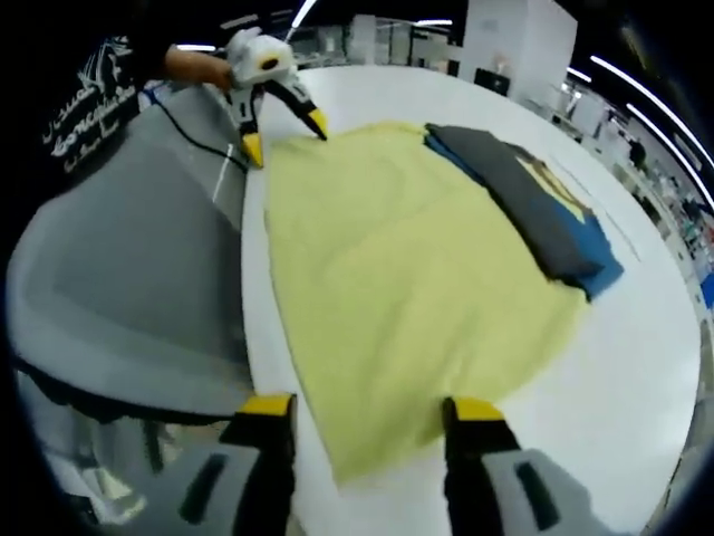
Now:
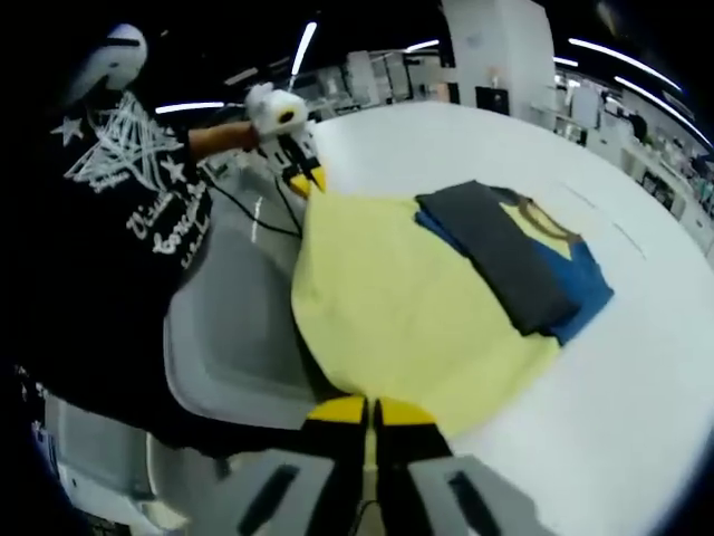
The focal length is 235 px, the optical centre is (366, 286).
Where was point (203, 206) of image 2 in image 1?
[121, 109]
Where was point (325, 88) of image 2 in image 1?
[321, 45]
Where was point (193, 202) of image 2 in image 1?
[111, 102]
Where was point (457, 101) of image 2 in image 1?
[456, 76]
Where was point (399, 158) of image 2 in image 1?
[379, 101]
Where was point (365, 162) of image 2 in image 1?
[339, 100]
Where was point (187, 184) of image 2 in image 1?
moved
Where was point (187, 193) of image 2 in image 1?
moved
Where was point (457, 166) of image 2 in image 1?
[443, 118]
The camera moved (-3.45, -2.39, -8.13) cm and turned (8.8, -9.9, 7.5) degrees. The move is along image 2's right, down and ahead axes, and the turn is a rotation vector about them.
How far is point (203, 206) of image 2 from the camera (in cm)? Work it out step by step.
Same point in image 1: (121, 109)
Lens distortion: too large to triangulate
Depth ≈ 20.0 cm
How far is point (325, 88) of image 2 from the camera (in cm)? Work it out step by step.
Same point in image 1: (321, 45)
Lens distortion: too large to triangulate
Depth ≈ 424.4 cm
